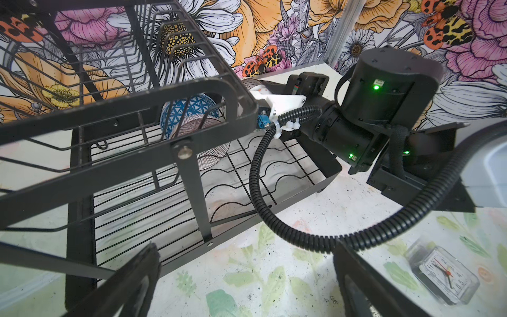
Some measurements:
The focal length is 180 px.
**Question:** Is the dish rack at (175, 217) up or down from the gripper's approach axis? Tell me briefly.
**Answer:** Go down.

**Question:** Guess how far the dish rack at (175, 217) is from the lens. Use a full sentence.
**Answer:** Measured from the camera, the dish rack is 30.9 centimeters away.

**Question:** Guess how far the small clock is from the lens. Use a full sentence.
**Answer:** Measured from the camera, the small clock is 27.4 centimeters away.

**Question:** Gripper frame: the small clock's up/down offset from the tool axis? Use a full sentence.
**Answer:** In the gripper's frame, the small clock sits relative to its pointing line, up or down, at 19.8 centimeters down.

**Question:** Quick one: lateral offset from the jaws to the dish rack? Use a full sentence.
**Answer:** In the left-right direction, the dish rack is displaced from the claw by 12.2 centimeters to the left.

